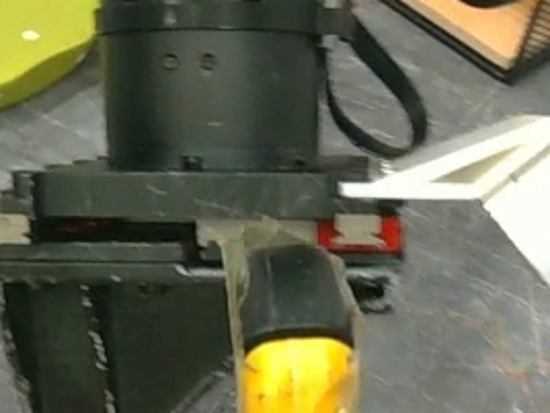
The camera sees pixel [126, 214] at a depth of 186 mm.
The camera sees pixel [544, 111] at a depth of 446 mm.
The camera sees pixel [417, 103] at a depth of 241 mm.
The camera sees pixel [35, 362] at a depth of 207 mm.
